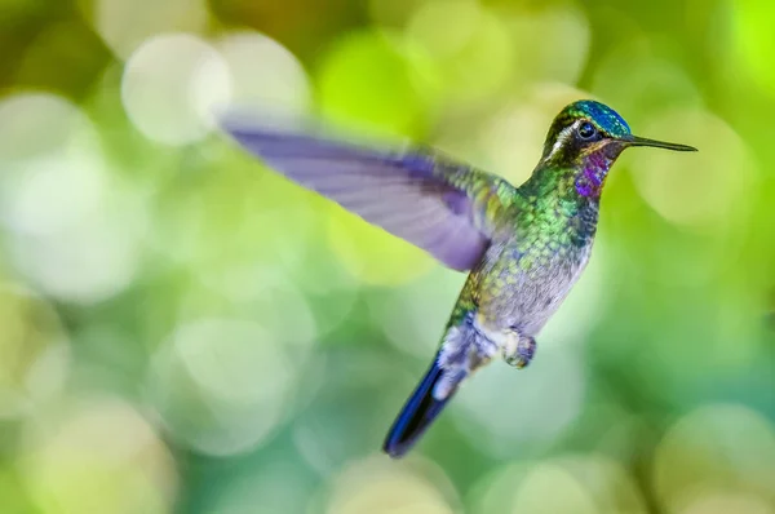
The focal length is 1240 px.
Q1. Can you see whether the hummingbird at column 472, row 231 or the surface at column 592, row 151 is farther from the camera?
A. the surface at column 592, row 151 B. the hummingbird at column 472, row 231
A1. B

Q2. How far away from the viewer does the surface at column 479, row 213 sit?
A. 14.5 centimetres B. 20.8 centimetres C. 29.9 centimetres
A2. C

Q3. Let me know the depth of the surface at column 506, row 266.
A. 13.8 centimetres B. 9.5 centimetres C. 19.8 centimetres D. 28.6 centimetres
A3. D

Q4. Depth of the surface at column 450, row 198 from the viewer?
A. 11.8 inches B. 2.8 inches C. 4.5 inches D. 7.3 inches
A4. A

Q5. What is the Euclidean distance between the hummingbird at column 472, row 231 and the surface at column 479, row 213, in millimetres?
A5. 7 millimetres

